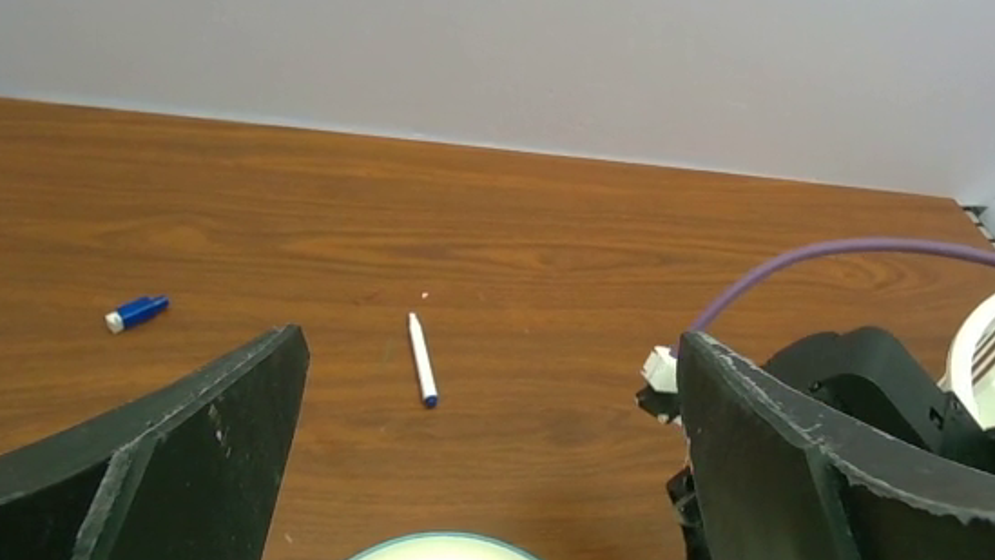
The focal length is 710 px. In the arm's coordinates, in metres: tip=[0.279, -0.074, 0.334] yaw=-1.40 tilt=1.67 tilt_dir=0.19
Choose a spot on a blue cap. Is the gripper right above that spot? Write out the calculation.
Blue cap: at (136, 314)
Spot straight below the gripper: below the picture
Gap right in the picture ≈ -0.196 m
Gap up in the picture ≈ 0.234 m
Picture right, in the arm's axes = (cos(yaw), sin(yaw)) = (cos(-1.40), sin(-1.40)) = (0.170, -0.985)
Picture up, in the arm's axes = (-sin(yaw), cos(yaw)) = (0.985, 0.170)
Move = gap right × picture right + gap up × picture up = -0.196 × (0.170, -0.985) + 0.234 × (0.985, 0.170) = (0.197, 0.233) m
New position = tip + move = (0.279, -0.074) + (0.197, 0.233) = (0.476, 0.159) m
Distance to move = √(0.197² + 0.233²) = 0.305 m
Lined up (within 0.02 m)? 0.305 ≥ 0.02, so no
